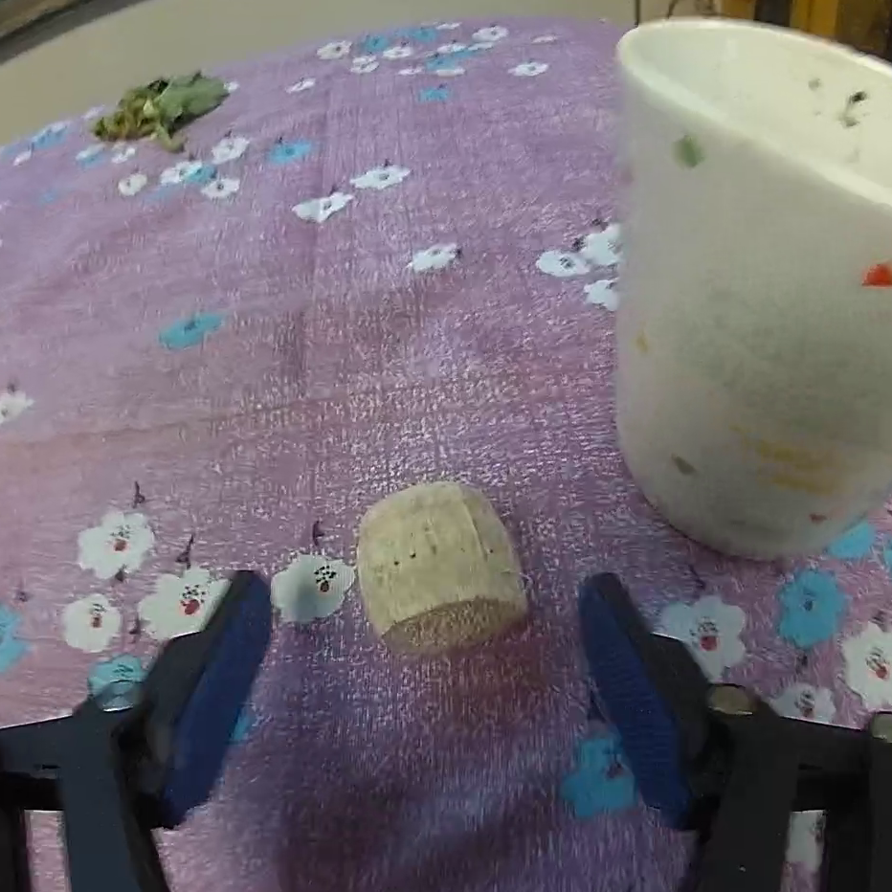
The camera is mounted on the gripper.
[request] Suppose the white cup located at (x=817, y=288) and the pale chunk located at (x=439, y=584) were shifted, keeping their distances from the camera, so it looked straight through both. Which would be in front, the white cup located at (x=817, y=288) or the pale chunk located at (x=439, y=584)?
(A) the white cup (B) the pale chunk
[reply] A
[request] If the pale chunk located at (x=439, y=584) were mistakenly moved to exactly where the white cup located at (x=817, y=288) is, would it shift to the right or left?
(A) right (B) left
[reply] A
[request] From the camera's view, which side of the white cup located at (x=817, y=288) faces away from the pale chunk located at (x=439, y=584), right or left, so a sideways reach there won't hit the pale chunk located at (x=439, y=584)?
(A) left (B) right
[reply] B
